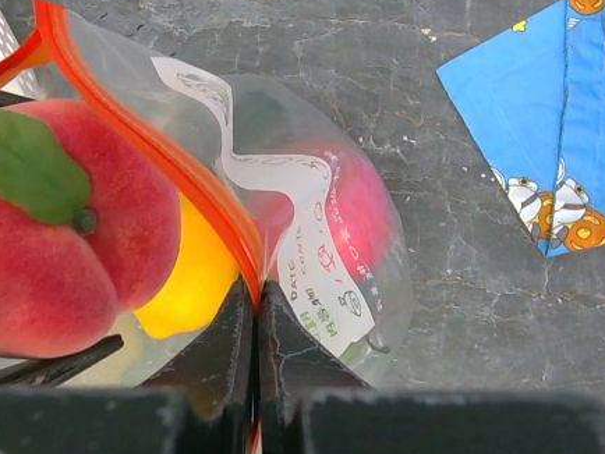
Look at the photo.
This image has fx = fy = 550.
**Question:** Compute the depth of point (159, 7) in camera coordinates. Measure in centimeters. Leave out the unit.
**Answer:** 38.5

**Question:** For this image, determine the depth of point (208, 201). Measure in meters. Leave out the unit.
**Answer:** 0.130

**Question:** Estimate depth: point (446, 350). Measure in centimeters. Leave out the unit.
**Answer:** 38.8

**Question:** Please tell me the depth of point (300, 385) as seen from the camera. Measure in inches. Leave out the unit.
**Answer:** 3.2

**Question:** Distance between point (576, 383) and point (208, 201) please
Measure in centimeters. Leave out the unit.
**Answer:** 35.6

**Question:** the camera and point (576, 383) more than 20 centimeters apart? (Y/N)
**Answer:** Y

